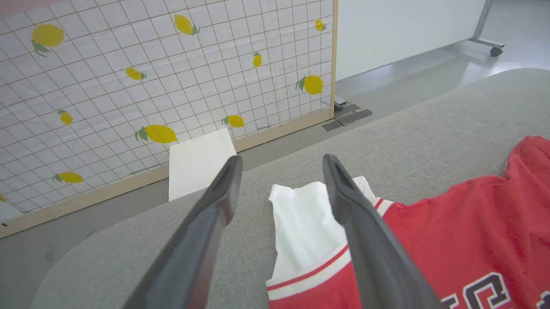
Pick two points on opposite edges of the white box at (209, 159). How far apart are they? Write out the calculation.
Physical size ≈ 22.1 cm
Opposite edges: (169, 174), (235, 150)
Size in pixels = √((235 - 169)² + (174 - 150)²) = 70 px
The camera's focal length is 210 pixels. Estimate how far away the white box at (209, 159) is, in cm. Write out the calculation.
Depth = focal length · physical size / size in pixels = 210 · 22.1 / 70 = 66.3 cm
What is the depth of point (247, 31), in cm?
63.6
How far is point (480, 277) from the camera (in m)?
0.178
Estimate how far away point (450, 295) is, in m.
0.173
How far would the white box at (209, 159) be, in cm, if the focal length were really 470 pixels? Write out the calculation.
Depth = focal length · physical size / size in pixels = 470 · 22.1 / 70 = 148.4 cm
